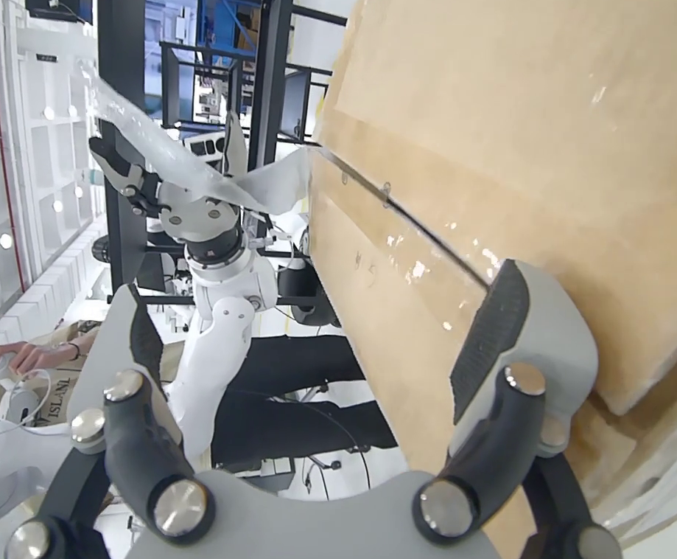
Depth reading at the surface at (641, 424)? 3 inches.
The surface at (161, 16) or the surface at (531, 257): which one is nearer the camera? The surface at (531, 257).
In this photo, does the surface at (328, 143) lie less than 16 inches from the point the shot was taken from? Yes.
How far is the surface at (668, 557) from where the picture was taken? 8 inches.
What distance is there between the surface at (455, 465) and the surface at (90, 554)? 3 inches.
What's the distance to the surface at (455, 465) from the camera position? 3 inches.
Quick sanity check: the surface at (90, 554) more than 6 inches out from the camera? No.
